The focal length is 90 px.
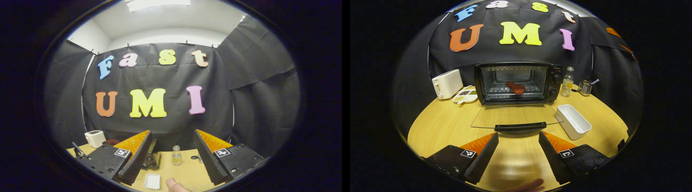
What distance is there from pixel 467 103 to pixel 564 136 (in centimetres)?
42.9

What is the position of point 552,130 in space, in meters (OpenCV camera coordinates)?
(0.101, 0.115, 0.233)

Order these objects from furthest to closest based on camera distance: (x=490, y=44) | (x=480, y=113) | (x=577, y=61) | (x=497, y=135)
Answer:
(x=577, y=61), (x=490, y=44), (x=480, y=113), (x=497, y=135)

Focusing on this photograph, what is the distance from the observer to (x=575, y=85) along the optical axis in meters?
0.61

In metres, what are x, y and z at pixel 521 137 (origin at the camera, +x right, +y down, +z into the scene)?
(0.002, 0.124, 0.213)

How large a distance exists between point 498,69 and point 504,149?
0.916 feet

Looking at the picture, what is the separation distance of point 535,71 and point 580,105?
12.66 inches

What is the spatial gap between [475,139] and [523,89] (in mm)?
267

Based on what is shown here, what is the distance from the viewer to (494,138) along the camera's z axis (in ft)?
0.40

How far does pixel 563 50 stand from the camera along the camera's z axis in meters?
0.57

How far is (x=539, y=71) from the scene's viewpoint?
1.245 feet

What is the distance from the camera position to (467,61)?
490mm

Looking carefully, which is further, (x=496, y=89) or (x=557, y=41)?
(x=557, y=41)

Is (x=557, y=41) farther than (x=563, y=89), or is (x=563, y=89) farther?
(x=557, y=41)

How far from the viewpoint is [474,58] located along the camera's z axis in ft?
1.62

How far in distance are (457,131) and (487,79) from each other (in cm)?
26.9

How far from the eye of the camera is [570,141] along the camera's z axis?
0.602 ft

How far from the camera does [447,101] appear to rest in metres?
0.35

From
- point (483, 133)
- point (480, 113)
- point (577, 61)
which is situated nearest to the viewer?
point (483, 133)

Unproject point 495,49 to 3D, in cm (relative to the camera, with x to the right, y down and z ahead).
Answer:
(-17.5, -39.2, 50.6)

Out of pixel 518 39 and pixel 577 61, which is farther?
pixel 577 61

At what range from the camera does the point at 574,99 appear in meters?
0.41

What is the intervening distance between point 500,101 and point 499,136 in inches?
6.41
